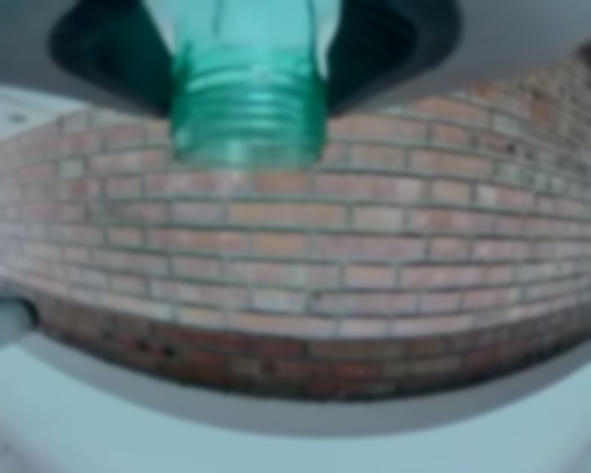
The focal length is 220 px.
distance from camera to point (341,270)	0.458 metres
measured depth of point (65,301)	0.436 metres
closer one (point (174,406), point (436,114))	Point (174,406)
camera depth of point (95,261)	0.426 metres
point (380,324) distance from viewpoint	0.481 metres
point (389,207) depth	0.445 metres
